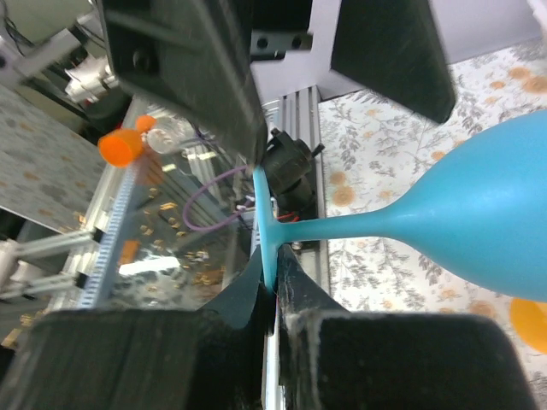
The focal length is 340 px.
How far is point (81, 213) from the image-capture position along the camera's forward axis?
2.07 metres

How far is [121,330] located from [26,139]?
2413 mm

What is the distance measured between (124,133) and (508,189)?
0.85m

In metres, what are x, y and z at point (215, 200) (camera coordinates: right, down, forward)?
(-0.120, -0.017, 0.665)

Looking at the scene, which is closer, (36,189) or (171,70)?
(171,70)

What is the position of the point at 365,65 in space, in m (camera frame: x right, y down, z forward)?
(0.041, -0.066, 0.153)

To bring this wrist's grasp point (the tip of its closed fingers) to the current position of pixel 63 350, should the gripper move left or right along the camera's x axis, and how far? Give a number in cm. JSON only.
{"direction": "left", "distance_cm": 2.0}

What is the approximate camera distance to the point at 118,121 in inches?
61.64

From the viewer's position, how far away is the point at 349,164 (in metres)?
0.59

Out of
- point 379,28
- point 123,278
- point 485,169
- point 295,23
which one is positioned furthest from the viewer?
point 123,278

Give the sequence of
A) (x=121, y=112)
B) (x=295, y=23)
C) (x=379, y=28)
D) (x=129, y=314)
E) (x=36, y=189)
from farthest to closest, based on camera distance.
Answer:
1. (x=36, y=189)
2. (x=121, y=112)
3. (x=295, y=23)
4. (x=379, y=28)
5. (x=129, y=314)

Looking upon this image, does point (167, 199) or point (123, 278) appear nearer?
point (123, 278)

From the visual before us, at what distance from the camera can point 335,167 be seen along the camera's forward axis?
0.60 meters

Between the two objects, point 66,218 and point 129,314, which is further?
point 66,218

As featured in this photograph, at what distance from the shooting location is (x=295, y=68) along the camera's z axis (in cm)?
71.6

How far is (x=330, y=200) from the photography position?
56.2cm

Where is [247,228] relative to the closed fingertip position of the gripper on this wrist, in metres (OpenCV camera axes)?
(-0.051, 0.016, 0.448)

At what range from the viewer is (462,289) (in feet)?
1.36

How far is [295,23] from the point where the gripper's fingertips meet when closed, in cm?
11.9

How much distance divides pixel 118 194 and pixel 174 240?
25.6 centimetres

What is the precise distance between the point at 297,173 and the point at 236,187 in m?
0.22

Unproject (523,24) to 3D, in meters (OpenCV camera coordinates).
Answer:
(0.447, -0.334, 0.599)

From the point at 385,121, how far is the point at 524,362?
1.371 ft

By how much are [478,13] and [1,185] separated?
2.14 metres

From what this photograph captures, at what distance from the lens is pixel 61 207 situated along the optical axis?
1967mm

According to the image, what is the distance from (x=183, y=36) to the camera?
0.321 ft

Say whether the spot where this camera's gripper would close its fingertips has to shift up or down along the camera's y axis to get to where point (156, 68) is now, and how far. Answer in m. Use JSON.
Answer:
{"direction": "up", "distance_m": 0.071}
